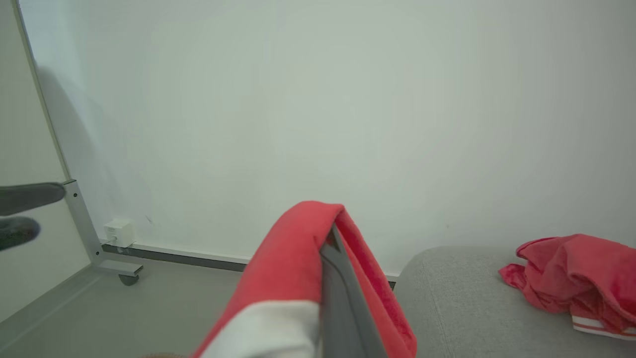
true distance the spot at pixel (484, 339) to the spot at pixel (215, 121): 30.5 in
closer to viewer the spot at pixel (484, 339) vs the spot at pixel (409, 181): the spot at pixel (484, 339)
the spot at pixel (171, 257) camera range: 37.6 in
